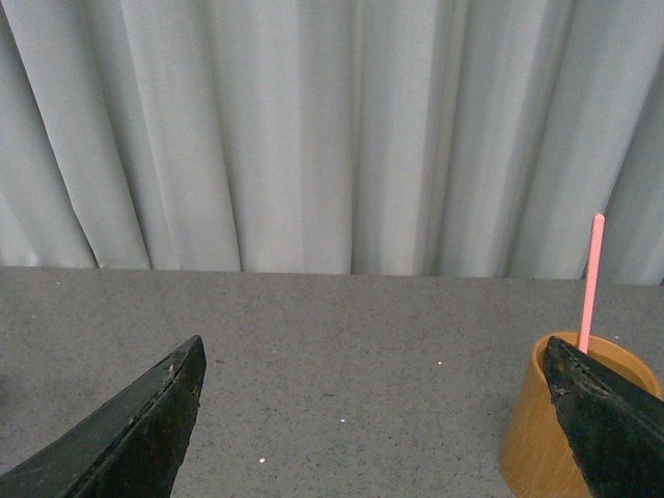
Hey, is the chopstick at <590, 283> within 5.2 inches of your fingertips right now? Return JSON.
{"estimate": false}
